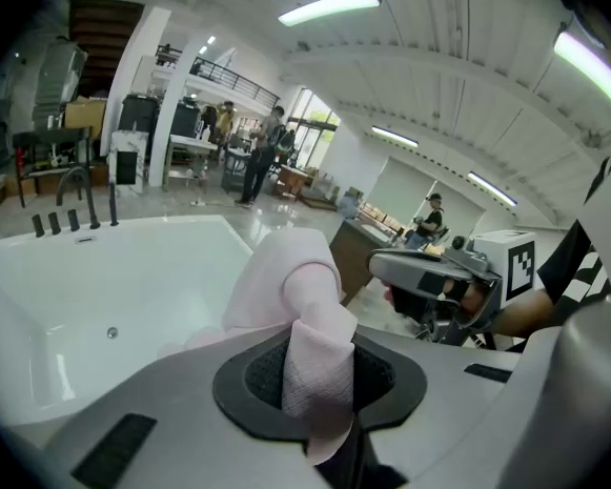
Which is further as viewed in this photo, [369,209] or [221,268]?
[369,209]

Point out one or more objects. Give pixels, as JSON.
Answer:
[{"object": "pink cloth", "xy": [300, 324]}]

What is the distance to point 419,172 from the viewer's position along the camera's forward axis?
4213 mm

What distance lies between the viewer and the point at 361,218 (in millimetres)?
5243

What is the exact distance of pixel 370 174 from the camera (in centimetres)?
506.8

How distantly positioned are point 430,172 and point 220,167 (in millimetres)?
5941

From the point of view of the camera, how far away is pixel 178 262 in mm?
675

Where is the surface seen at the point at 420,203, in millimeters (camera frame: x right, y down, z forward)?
(3665, -1333, 4346)

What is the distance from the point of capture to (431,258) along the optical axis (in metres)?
0.164

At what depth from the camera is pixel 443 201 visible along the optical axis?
3903mm

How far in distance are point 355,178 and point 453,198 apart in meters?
3.359

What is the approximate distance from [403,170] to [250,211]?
16.240 ft

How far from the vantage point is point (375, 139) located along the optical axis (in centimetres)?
469.6

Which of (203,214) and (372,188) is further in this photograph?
(372,188)

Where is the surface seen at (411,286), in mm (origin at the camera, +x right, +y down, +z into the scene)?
(102, 41, 133)

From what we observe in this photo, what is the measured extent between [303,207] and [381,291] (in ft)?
9.420

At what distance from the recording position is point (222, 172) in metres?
3.050

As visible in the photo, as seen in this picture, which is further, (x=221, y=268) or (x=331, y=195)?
(x=331, y=195)
